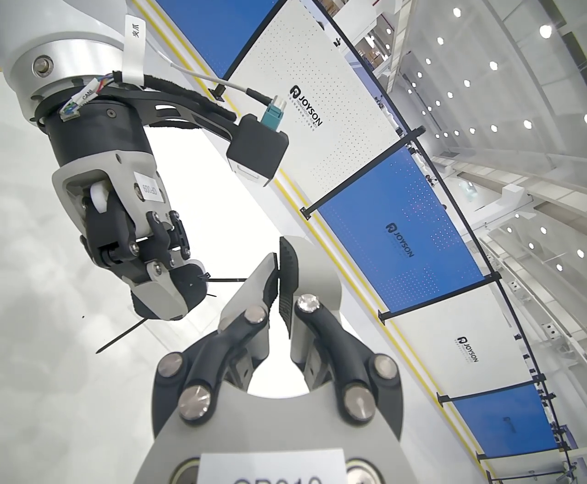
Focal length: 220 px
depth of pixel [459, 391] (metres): 2.5
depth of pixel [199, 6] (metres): 1.5
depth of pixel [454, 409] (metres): 2.6
